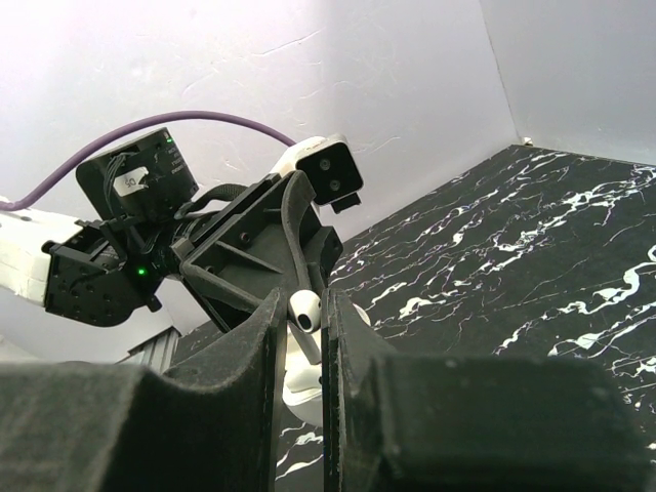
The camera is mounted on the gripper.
Which of the surface at column 337, row 110 and the surface at column 272, row 374 is the camera farther from? The surface at column 337, row 110
The surface at column 314, row 31 — depth? Round it. 62 cm
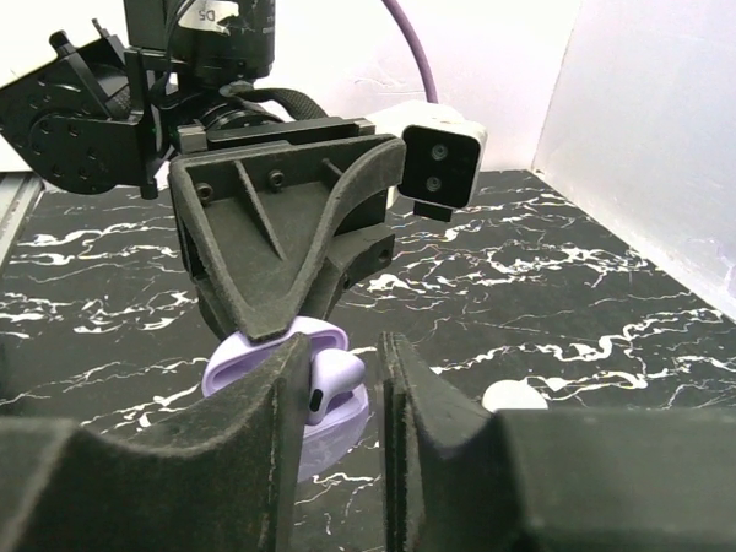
Which of the surface at column 335, row 126 and the surface at column 427, row 410 is the camera farther from? The surface at column 335, row 126
The surface at column 427, row 388 — depth? Round it. 9 cm
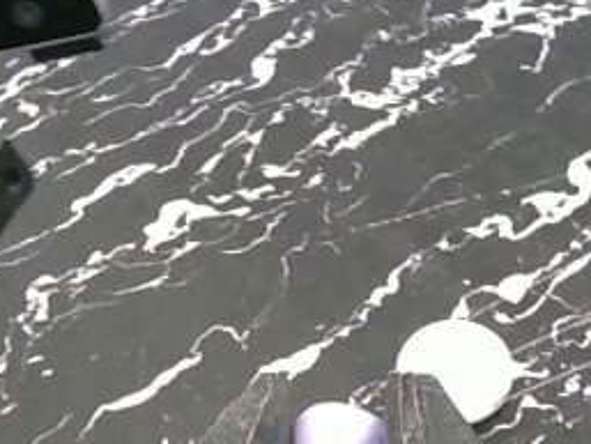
The surface at column 500, row 77 — depth? Round it. 54 cm
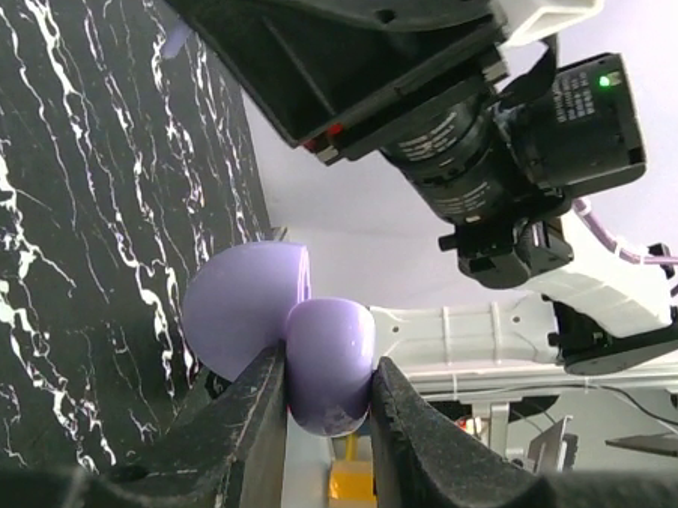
The surface at column 301, row 466 — depth? Round it. 88 cm
